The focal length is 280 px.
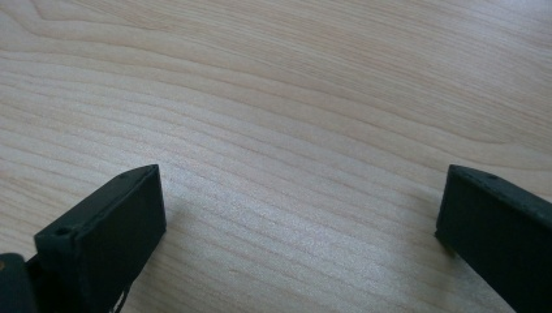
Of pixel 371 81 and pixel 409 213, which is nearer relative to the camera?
pixel 409 213

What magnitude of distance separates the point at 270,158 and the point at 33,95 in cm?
10.7

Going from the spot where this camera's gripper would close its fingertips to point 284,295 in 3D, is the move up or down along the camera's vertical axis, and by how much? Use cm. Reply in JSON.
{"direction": "down", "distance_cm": 3.7}

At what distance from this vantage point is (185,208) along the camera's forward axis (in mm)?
100

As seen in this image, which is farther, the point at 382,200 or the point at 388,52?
the point at 388,52

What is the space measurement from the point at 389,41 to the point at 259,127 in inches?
3.09

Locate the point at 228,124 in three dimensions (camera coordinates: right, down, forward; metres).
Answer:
(-0.019, -0.013, 0.115)

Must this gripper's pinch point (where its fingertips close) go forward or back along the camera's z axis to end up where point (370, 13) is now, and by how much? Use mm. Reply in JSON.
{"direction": "forward", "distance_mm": 32}

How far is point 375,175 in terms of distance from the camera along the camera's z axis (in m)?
0.105

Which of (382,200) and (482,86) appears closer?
(382,200)

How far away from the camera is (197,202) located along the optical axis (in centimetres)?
10.1

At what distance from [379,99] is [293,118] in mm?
38

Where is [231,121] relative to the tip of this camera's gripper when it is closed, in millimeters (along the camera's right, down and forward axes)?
(-27, -20, 3)

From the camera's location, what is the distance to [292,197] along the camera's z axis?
0.333 feet

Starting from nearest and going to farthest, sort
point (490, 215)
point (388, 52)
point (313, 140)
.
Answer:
1. point (490, 215)
2. point (313, 140)
3. point (388, 52)

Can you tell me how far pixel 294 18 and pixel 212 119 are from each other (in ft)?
0.230

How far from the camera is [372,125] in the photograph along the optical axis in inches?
4.51

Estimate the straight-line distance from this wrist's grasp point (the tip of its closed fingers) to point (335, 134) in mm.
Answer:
21

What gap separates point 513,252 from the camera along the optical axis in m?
0.062

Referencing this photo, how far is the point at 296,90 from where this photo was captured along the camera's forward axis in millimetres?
123

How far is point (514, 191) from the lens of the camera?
66mm

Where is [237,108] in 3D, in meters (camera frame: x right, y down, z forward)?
(-0.016, -0.020, 0.118)

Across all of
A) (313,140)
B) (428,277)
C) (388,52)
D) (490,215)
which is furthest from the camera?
(388,52)

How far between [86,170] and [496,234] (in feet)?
0.428

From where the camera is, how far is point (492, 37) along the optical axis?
137 mm

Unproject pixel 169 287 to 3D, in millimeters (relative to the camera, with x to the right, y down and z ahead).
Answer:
(-33, 41, 89)

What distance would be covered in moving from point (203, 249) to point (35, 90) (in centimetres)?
10.5
